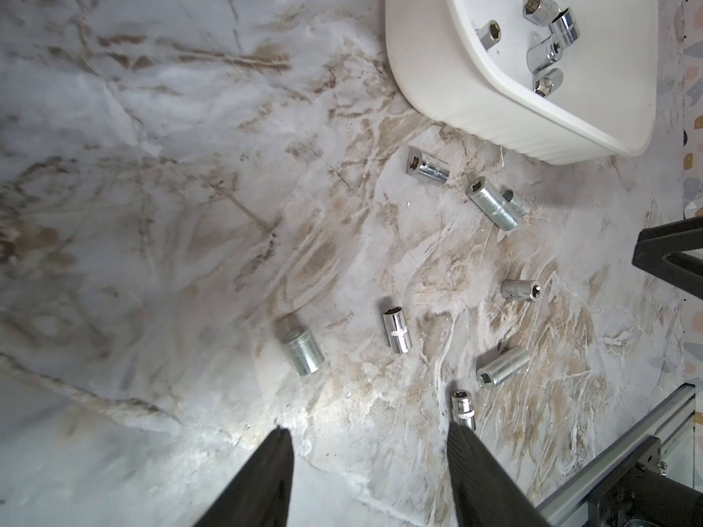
Which is horizontally closer to the image's right edge, the short socket @ (392,317) or the long socket @ (512,361)?

the long socket

To get the long socket @ (512,361) sliding toward the short socket @ (392,317), which side of it do I hit, right or left, camera view?

right

